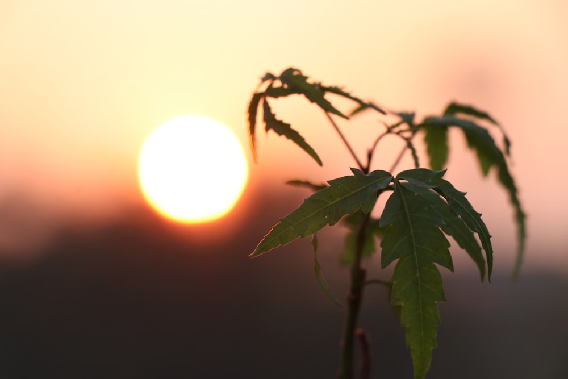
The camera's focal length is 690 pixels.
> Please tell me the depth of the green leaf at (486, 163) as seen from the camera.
28.0 centimeters.
